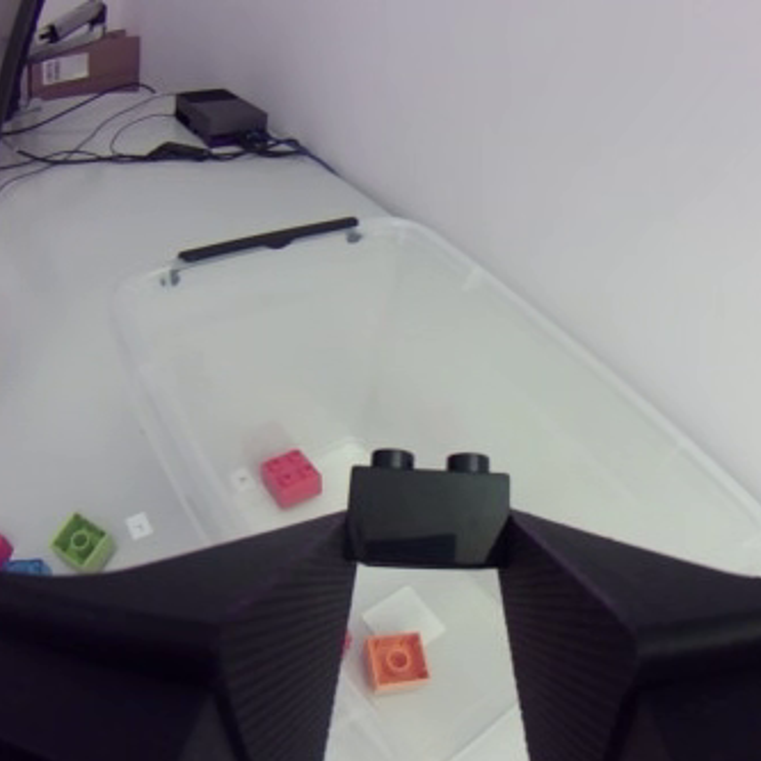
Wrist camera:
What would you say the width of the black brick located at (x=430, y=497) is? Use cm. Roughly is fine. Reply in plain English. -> A gripper closing on the black brick located at (x=430, y=497) needs an opening of about 2 cm.
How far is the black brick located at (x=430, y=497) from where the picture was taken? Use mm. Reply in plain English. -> The estimated depth of the black brick located at (x=430, y=497) from the camera is 99 mm.
